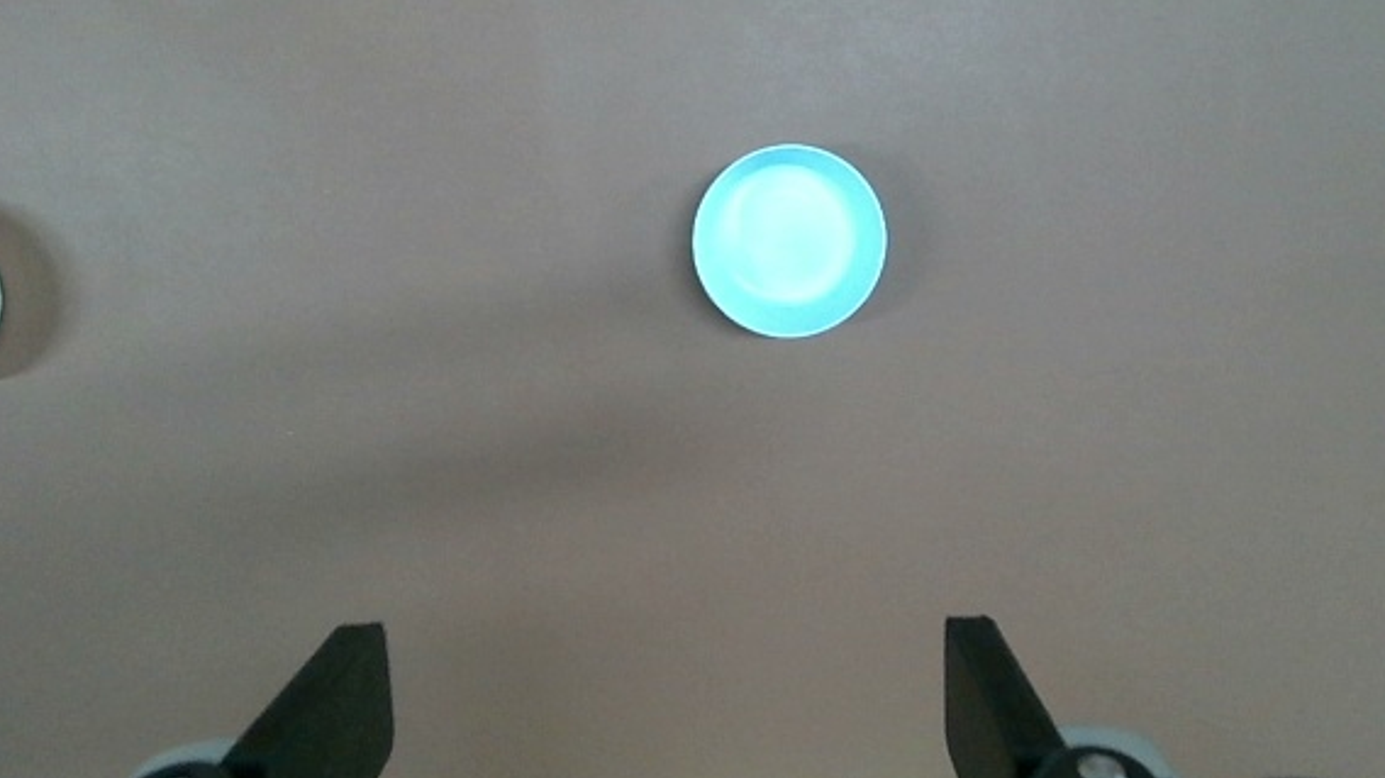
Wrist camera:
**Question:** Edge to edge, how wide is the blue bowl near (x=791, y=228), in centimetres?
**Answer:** 12.4 cm.

